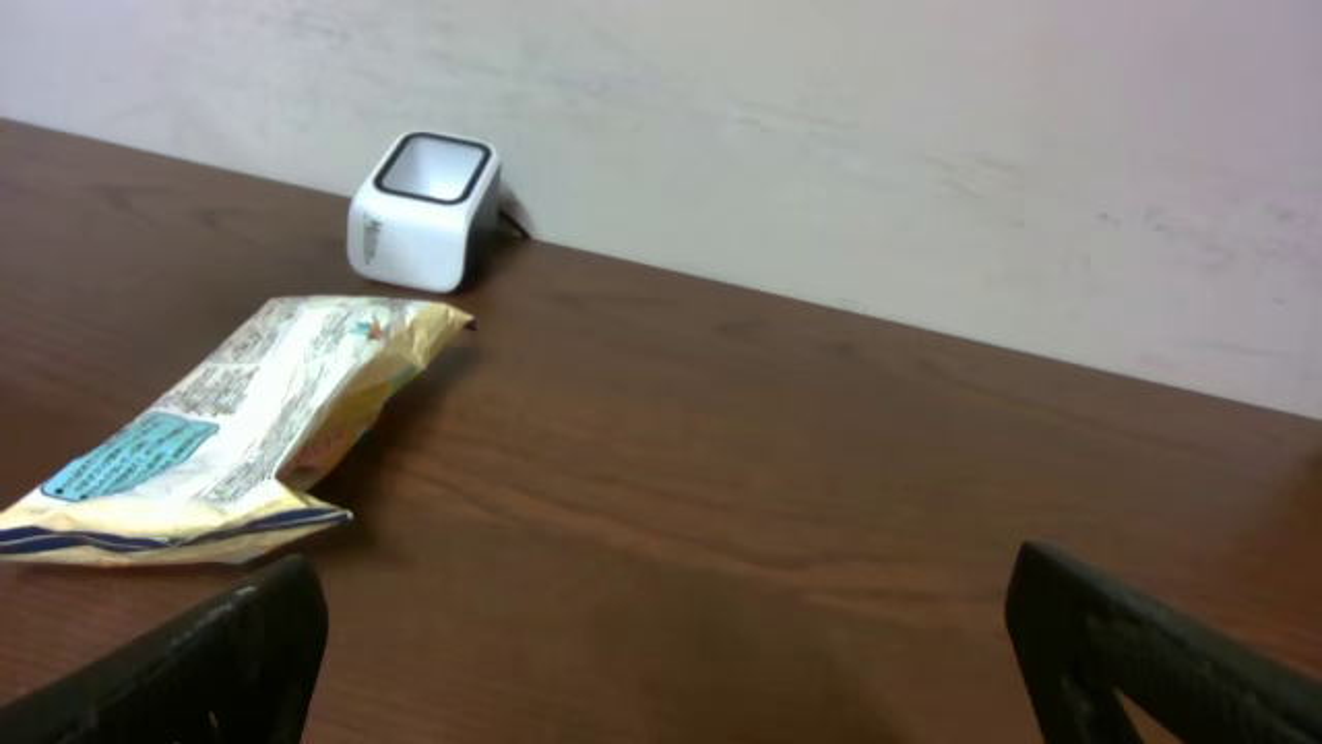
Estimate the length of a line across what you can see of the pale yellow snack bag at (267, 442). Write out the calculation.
True size ≈ 19.4 cm
Endpoints: (114, 564), (443, 303)
Apparent size = √((443 - 114)² + (564 - 303)²) = 420 px
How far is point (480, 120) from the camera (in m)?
0.585
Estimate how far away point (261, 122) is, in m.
0.615
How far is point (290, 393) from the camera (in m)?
0.299
